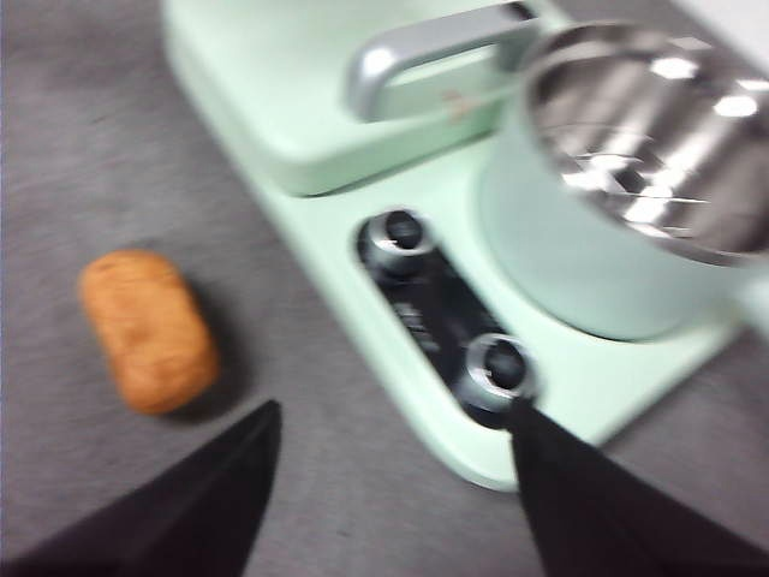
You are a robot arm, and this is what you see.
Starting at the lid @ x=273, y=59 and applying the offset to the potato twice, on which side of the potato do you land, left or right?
left
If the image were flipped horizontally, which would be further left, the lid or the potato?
the lid
